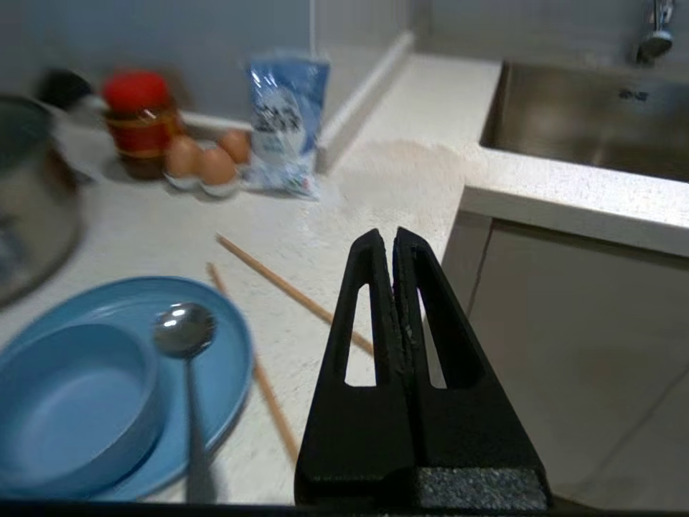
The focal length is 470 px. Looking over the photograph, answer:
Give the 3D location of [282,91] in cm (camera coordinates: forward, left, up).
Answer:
(53.7, 7.1, 19.1)

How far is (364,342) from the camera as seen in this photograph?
39.3cm

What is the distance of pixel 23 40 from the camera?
26.57 inches

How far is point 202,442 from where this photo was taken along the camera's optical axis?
0.331 metres

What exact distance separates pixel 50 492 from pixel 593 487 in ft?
3.630

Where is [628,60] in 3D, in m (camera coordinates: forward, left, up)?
(0.936, -0.571, 0.398)

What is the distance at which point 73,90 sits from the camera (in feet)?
2.239

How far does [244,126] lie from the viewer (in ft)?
1.996

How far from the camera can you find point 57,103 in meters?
0.686

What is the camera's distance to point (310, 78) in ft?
1.756

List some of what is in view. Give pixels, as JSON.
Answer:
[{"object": "bowl", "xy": [64, 405]}, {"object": "plate", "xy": [228, 359]}]

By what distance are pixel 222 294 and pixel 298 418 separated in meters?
0.131

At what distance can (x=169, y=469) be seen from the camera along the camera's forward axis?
316mm

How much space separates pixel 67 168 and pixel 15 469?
0.304m
